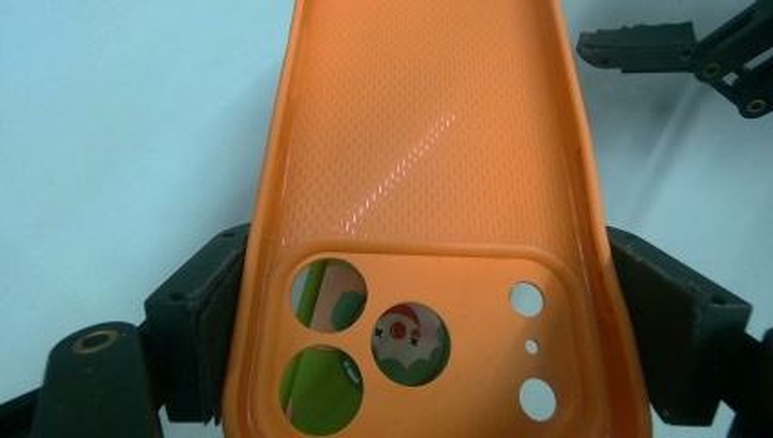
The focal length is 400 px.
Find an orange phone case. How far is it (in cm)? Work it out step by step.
Pixel: (431, 187)
Edges: (254, 219), (602, 219)
Span in pixels = 602 - 254 = 348 px
True span ≈ 7.0 cm
Depth = focal length * true span / span in pixels = 400 * 7.0 / 348 = 8.0 cm
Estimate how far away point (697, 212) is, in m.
0.176
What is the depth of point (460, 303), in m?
0.078
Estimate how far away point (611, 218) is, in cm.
17.3
